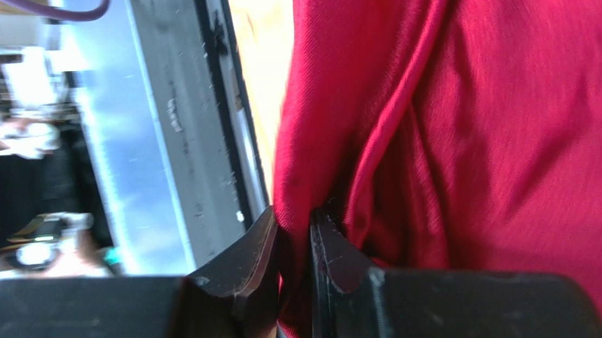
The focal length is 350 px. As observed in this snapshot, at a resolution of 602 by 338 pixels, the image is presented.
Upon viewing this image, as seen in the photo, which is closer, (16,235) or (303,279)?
(303,279)

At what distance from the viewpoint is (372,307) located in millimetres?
36

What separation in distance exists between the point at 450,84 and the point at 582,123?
3.5 cm

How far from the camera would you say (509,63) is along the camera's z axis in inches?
3.79

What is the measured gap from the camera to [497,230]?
0.351ft

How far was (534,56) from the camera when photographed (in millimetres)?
91

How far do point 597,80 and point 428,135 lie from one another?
4.5 centimetres

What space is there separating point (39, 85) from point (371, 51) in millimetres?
976

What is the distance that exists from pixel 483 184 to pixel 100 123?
58.6 cm

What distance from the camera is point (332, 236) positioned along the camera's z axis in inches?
4.20

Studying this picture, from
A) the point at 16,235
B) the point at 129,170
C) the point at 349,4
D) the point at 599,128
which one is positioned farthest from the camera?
the point at 16,235

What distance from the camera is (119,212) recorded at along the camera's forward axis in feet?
1.94

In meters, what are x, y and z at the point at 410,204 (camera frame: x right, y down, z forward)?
(0.039, 0.013, 0.124)

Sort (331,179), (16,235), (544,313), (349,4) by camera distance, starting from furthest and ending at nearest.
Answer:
(16,235) > (331,179) > (349,4) > (544,313)

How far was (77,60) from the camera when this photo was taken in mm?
576

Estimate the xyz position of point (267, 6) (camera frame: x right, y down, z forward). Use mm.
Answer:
(-17, -81, 174)

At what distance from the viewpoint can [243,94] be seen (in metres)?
0.23

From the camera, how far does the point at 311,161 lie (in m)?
0.12

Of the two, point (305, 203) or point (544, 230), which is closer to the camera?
point (544, 230)

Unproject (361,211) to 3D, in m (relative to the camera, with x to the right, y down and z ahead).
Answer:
(0.022, 0.016, 0.128)

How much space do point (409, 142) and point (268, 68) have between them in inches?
3.76

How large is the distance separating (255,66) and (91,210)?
3.036 feet

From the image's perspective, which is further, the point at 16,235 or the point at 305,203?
the point at 16,235
